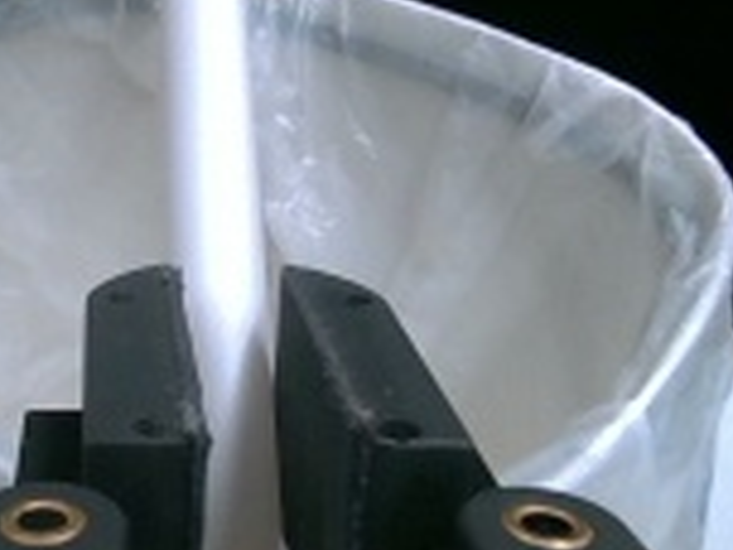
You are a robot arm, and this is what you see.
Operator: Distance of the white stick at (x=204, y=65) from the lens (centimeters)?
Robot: 13.2 cm
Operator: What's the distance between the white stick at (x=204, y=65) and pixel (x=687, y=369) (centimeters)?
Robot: 10.1 cm
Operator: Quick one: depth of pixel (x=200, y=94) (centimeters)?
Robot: 12.8 cm
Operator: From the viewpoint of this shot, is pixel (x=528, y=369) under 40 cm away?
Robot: yes
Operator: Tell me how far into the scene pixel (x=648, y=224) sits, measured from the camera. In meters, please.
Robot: 0.246 m
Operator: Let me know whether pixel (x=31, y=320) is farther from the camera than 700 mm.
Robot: no
